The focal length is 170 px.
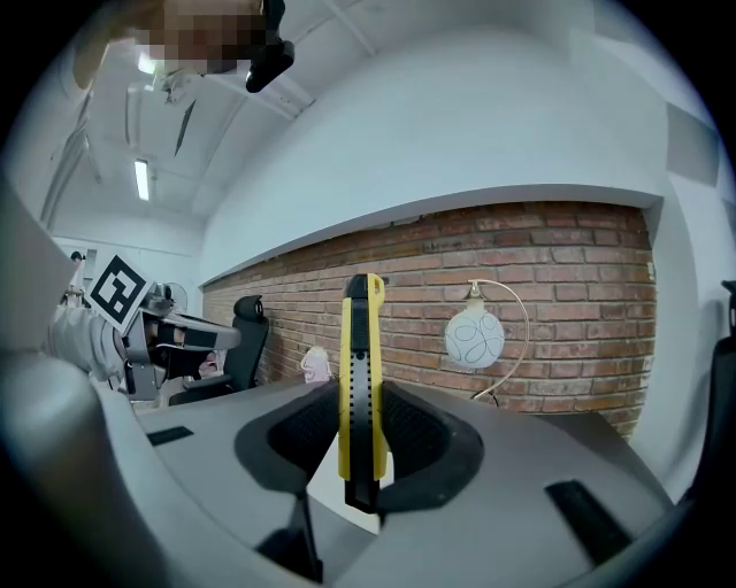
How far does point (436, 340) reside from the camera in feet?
1.828

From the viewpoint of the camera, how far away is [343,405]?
0.332 feet

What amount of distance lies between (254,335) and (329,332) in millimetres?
534

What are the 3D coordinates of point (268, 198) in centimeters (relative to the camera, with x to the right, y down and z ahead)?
(-69.7, -70.7, 106.7)

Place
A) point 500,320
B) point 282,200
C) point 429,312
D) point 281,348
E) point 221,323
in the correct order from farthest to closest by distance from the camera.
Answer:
point 221,323 > point 281,348 > point 282,200 > point 429,312 > point 500,320

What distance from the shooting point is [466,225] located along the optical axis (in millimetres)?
524

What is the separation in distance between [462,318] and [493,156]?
486 millimetres

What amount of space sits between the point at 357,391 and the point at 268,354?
1.304m

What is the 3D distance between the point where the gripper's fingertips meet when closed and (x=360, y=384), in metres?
0.007

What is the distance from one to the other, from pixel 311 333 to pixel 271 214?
32.00 inches

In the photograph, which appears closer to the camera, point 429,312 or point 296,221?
point 429,312

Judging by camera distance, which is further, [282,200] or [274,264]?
[274,264]

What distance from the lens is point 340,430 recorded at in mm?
95

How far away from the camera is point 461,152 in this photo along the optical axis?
0.407m

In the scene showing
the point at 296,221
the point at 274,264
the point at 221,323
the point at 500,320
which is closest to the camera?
the point at 500,320

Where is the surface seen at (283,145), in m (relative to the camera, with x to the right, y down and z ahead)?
(-0.673, -1.245, 1.090)

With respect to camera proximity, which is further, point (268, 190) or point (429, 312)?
point (268, 190)

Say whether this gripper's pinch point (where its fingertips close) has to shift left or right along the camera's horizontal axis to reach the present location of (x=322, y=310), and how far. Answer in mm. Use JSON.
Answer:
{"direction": "left", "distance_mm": 207}

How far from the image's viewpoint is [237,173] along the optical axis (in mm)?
1849

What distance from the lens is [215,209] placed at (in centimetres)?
239.9

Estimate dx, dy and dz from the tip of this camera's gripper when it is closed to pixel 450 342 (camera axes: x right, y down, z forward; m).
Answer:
(0.190, 0.049, 0.238)

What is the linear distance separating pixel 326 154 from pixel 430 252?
75.5 cm

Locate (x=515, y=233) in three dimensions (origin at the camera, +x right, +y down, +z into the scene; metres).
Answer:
(0.482, -0.198, 0.435)

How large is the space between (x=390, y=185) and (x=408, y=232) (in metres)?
0.189

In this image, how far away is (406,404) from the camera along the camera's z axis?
80 millimetres

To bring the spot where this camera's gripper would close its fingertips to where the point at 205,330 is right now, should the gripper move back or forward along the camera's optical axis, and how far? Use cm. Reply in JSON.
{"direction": "forward", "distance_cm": 5.4}

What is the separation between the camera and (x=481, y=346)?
0.293 m
